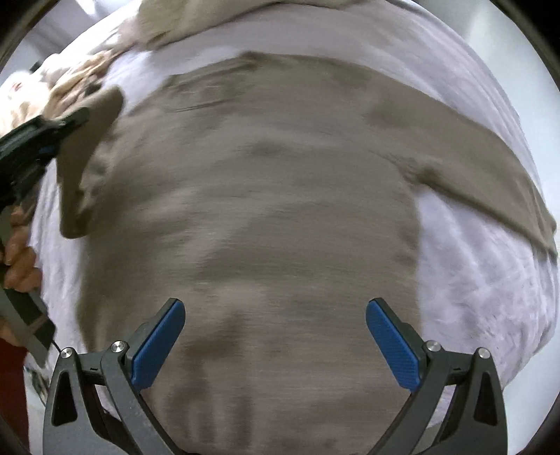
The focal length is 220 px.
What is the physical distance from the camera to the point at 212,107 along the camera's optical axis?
0.210 m

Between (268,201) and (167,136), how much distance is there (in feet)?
0.493

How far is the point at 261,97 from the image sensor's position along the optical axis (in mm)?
203

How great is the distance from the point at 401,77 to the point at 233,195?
263mm

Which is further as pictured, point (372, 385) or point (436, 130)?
point (436, 130)

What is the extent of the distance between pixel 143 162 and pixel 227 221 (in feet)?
0.445

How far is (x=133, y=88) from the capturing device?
10.00 inches

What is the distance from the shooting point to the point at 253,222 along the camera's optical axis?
0.185 metres

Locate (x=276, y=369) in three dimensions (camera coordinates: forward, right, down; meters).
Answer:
(0.158, 0.001, 0.108)

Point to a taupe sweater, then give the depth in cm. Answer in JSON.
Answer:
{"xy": [266, 210], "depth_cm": 18.5}

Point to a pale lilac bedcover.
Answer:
(471,279)

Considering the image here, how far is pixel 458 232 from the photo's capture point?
0.156 m

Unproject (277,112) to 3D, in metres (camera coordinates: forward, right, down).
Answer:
(0.197, 0.002, -0.131)

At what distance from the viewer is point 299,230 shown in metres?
0.179

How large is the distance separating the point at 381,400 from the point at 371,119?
0.270m

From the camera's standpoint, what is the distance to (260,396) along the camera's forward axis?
15.5 cm

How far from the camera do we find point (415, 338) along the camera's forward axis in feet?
0.223

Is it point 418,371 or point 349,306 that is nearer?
point 418,371

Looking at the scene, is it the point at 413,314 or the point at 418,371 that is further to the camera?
the point at 413,314
